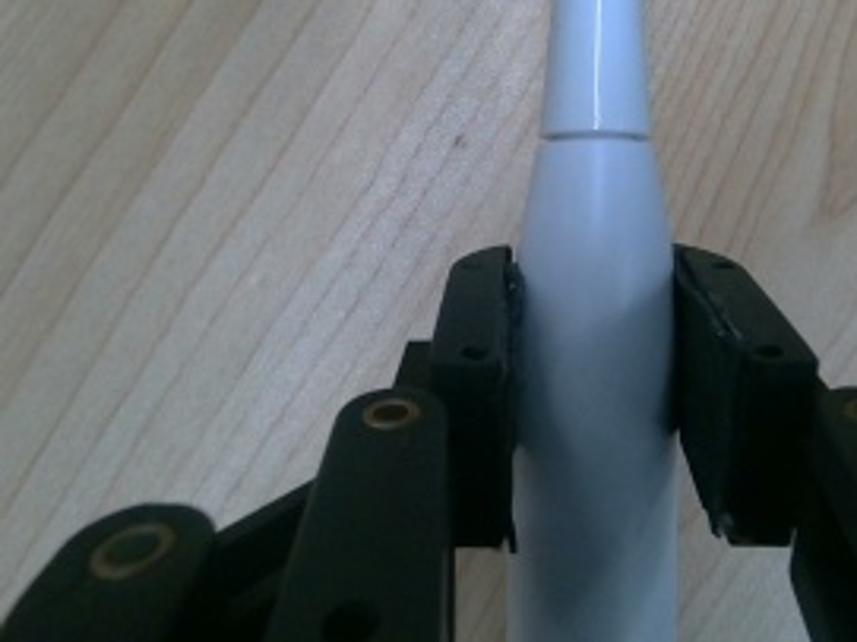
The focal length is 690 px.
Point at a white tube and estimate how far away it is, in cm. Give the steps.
Pixel: (596, 482)
Opposite edges: (520, 265), (672, 265)
Apparent span = 672 - 520 = 152 px
Actual span ≈ 2.0 cm
Distance = focal length × actual span / apparent span = 690 × 2.0 / 152 = 9.1 cm
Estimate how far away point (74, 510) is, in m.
0.12
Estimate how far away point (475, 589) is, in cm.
11.8
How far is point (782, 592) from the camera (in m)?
0.12
